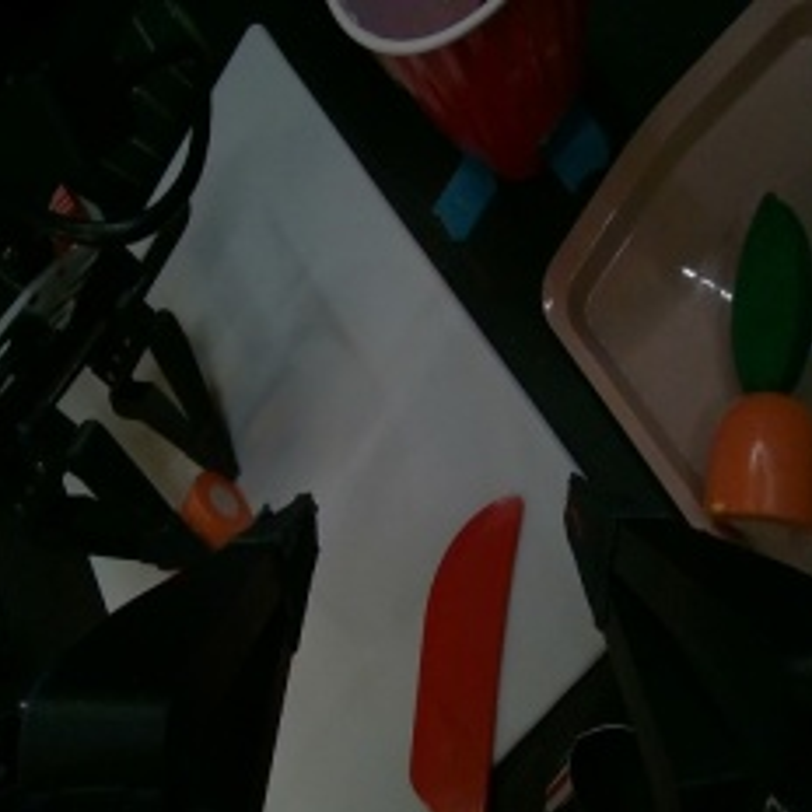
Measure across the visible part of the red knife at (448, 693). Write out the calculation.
Real span: about 4.1 cm
Opposite edges: (419, 690), (496, 698)
Span in pixels = sqrt((496 - 419)^2 + (698 - 690)^2) = 77 px
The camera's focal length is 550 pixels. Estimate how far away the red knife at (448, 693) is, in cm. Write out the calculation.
Depth = focal length * real span / span in pixels = 550 * 4.1 / 77 = 29.3 cm
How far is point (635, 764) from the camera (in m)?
0.23
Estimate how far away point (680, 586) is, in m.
0.09
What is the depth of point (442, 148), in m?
0.33
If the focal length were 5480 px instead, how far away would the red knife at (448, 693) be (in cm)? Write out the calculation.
Depth = focal length * real span / span in pixels = 5480 * 4.1 / 77 = 291.8 cm
